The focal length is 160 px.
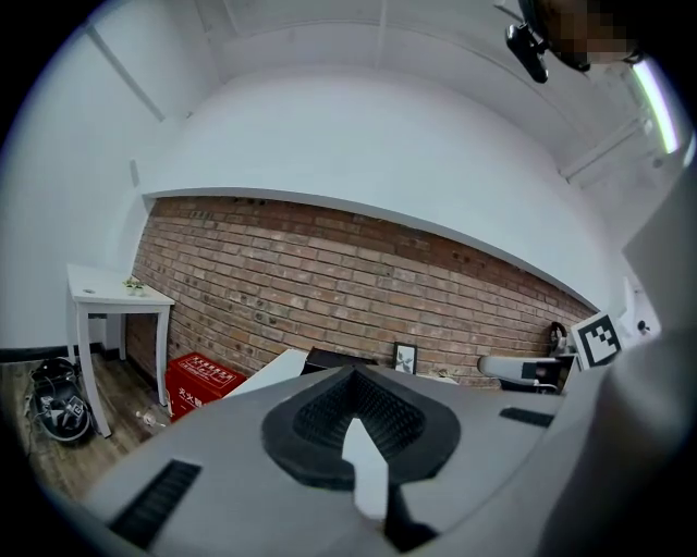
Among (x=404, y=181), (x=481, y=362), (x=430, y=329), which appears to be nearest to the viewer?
(x=481, y=362)

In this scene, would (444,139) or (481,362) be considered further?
(444,139)

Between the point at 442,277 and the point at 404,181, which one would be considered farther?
the point at 442,277

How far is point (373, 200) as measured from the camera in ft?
2.121

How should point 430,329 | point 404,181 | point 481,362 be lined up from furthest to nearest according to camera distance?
point 430,329
point 404,181
point 481,362

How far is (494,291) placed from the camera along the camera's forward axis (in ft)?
2.447

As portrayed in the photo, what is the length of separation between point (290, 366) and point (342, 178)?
0.793 metres

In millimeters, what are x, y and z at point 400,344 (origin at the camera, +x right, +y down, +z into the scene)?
(224, 289, 690)

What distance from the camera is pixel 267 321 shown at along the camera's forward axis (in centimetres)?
70.8

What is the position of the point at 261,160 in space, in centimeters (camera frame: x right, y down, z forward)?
(-45.4, -61.8, 67.4)

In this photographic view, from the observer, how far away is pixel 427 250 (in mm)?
767

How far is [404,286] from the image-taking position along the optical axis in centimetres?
74.2

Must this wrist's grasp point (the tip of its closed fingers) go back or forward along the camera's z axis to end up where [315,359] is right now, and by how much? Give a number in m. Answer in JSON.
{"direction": "forward", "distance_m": 0.370}

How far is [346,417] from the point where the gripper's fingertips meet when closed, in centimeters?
4.4

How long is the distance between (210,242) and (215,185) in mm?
315

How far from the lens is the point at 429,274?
751 millimetres

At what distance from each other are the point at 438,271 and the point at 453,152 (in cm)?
70.1

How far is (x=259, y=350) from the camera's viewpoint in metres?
0.686

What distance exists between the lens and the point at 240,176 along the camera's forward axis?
0.660 meters

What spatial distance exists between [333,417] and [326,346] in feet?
2.179

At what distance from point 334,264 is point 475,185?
0.859 m

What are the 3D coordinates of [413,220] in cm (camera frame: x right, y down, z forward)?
(27.5, -26.1, 66.5)

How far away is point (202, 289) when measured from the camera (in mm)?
719

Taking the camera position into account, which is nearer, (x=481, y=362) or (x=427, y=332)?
(x=481, y=362)

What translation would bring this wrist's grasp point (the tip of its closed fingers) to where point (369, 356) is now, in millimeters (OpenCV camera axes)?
(80, 291, 585)

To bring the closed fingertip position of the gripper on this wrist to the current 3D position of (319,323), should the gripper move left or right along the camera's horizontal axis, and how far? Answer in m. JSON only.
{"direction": "left", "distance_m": 0.144}

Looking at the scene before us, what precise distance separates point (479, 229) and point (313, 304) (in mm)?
862
